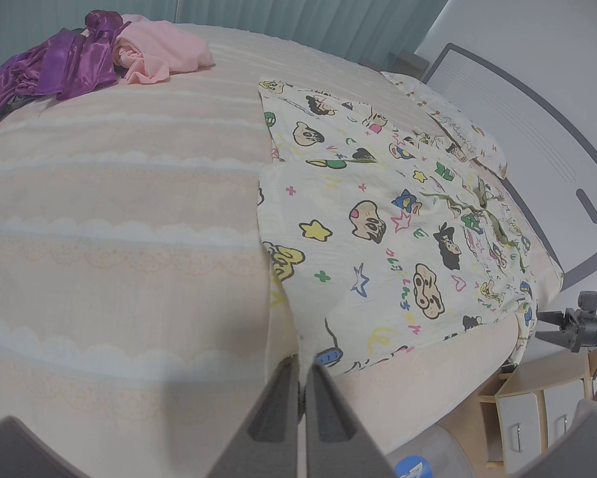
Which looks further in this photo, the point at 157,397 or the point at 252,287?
the point at 252,287

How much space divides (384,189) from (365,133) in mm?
159

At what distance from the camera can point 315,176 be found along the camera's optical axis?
164 mm

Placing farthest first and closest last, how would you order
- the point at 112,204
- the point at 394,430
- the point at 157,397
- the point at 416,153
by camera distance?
the point at 416,153
the point at 112,204
the point at 394,430
the point at 157,397

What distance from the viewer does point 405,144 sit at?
1.092ft

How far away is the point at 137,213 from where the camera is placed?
121 mm

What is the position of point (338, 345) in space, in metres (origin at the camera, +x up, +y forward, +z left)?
(-0.056, 0.102, -0.021)

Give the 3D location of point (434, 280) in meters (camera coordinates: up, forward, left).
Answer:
(-0.035, 0.161, -0.118)

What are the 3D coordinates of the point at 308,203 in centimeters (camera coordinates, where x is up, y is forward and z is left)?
(2.6, 15.4, -0.7)

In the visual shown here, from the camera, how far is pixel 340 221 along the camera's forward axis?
155 mm

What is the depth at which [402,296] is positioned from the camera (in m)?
0.137

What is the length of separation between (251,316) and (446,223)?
0.253 metres

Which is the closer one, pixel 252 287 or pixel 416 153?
pixel 252 287

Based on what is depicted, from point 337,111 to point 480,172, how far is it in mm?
635

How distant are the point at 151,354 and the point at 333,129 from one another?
0.939 ft

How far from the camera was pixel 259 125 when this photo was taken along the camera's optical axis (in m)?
0.225

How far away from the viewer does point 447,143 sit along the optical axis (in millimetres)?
444

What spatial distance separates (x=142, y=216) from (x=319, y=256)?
0.121 meters

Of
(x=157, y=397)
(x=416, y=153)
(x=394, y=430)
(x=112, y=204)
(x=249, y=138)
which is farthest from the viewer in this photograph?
(x=416, y=153)

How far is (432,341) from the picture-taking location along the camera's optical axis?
12.9 cm

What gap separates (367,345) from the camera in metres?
0.107

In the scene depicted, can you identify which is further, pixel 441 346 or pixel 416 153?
pixel 416 153

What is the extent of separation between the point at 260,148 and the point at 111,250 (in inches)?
6.10
